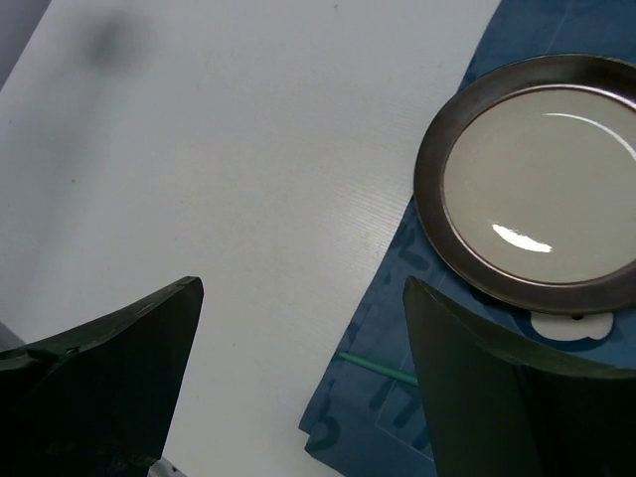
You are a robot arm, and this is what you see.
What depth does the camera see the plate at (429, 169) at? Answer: Looks like 13.9 in.
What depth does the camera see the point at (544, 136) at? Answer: Looks like 13.4 in.
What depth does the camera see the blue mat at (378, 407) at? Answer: Looks like 13.4 in.
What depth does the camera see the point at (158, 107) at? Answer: Looks like 19.9 in.
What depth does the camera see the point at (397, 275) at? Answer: Looks like 14.2 in.
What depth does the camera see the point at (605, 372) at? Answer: Looks like 2.6 in.
